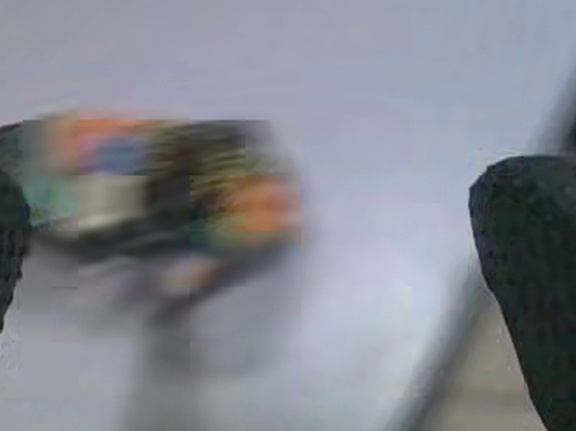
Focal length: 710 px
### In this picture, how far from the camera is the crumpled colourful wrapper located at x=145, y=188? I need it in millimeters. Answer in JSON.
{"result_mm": 180}

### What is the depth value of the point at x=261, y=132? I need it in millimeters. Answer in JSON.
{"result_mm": 238}

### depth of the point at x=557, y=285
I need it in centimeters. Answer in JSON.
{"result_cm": 8.7}

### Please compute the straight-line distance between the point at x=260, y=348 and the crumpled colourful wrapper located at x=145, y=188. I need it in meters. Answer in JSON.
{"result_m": 0.049}

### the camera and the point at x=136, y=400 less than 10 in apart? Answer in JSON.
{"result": true}

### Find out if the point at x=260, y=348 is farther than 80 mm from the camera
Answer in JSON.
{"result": true}

